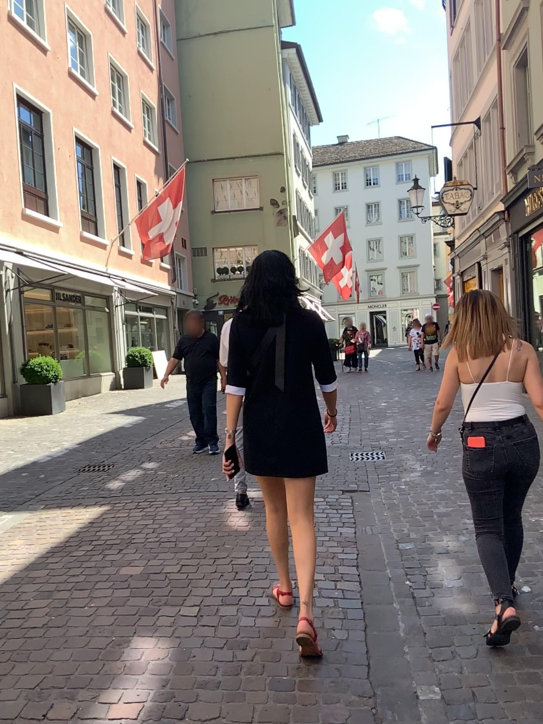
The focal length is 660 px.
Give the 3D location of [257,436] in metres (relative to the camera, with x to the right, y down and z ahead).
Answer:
(-0.06, 0.32, 2.89)

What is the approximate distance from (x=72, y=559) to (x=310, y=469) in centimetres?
185

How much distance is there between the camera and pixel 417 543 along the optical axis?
4.02 meters

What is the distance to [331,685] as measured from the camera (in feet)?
8.12

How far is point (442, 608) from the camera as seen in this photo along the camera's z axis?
3.12m

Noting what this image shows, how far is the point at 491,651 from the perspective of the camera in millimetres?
2678

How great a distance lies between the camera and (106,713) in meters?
2.31

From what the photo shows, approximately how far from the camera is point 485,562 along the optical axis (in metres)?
2.96

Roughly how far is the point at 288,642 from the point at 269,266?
5.34 ft

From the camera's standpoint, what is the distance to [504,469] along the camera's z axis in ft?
9.49

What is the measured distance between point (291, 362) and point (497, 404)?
935 millimetres

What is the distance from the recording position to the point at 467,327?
2.97 metres

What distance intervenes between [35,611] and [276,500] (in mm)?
1314

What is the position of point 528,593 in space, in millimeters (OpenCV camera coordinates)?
(1241, 1114, 3162)

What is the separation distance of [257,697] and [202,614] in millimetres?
774

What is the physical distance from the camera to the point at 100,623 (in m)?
3.05

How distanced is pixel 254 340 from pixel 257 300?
0.58 feet

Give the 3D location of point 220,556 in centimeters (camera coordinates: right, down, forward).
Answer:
(-31, 116, 393)
